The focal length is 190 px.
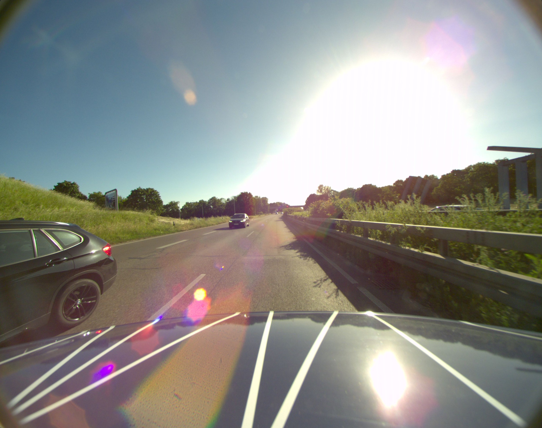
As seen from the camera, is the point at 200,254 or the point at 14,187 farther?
the point at 14,187

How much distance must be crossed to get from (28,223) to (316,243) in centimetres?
1610

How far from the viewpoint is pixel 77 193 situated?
62.4m

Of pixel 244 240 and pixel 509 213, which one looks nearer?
pixel 509 213

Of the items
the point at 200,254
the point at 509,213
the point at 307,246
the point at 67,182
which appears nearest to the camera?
the point at 509,213

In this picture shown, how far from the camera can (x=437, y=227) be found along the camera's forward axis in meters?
4.56

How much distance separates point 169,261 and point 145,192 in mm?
77607

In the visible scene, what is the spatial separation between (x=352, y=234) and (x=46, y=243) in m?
7.39

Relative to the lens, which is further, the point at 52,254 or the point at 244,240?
the point at 244,240

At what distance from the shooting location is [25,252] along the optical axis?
10.6 ft

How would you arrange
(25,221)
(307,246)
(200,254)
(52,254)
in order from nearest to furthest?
(52,254) → (200,254) → (307,246) → (25,221)

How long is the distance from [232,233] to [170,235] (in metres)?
5.29

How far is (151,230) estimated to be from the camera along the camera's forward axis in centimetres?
1580

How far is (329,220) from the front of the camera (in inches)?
353

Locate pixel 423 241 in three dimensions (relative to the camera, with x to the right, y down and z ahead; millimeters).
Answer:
(2484, 418, 3119)

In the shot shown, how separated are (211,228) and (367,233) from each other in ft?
67.7

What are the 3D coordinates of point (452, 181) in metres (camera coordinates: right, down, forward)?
(74.68, -14.25, 78.76)

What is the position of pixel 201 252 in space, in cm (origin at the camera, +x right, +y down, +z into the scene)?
(-314, 163, 842)

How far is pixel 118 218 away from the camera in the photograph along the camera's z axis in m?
17.4

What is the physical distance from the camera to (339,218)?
399 inches

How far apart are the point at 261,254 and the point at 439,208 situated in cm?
8348

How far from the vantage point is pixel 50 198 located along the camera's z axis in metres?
20.1

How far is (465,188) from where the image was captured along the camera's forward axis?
75074 millimetres
